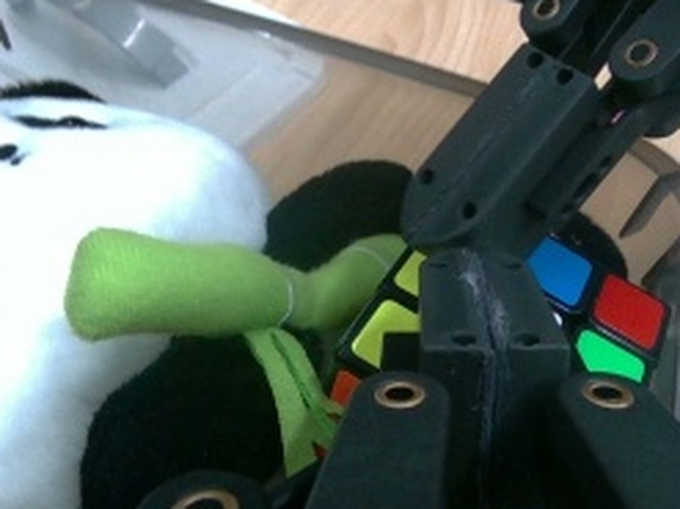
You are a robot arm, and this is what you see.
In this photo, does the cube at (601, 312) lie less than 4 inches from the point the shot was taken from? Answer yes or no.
no
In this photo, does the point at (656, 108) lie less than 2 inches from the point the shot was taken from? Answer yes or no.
no
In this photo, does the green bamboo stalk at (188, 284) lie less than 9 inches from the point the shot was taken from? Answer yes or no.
yes
